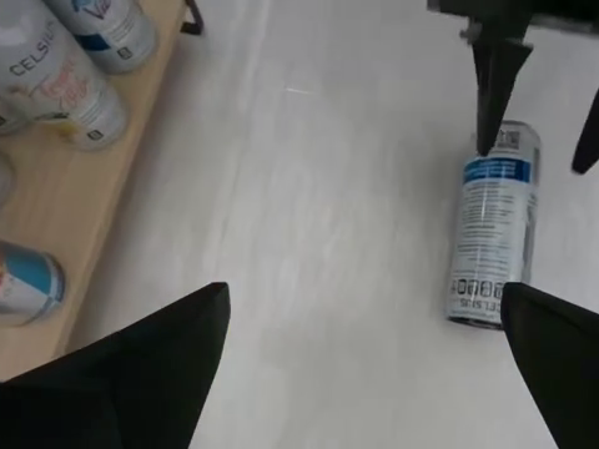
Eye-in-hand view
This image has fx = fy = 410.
depth from camera for the surface at (221, 30)
Give it in cm. Leave out the unit. 39.1
depth from camera for the surface at (35, 215)
Give it in cm. Leave out the unit. 30.5
depth from camera for the surface at (422, 29)
Give it in cm. Leave out the unit. 38.4
depth from camera for the surface at (352, 387)
Give it in cm. Leave out the unit. 31.1
depth from camera for the surface at (416, 90)
Give it in cm. Leave out the unit. 36.9
depth from camera for the surface at (156, 225)
Give it in cm. Leave out the unit. 34.7
the depth at the surface at (592, 284)? Give it in cm. Leave out the unit. 32.0
